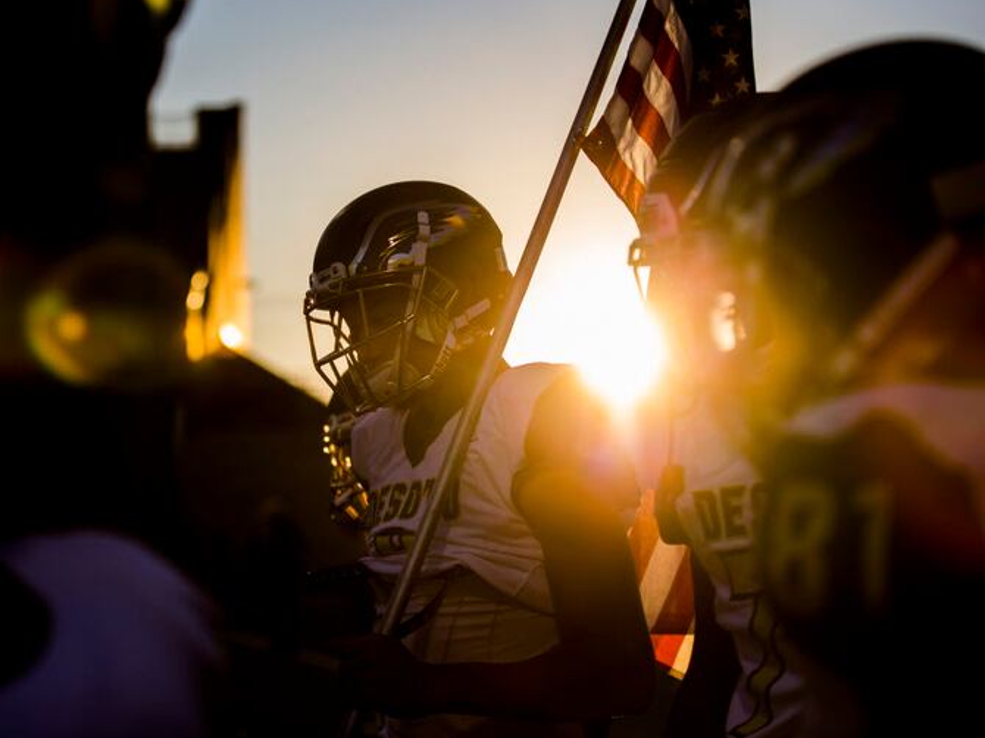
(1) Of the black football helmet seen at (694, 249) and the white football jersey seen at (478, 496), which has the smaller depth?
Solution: the black football helmet
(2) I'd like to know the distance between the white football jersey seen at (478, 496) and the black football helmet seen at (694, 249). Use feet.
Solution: about 1.9 ft
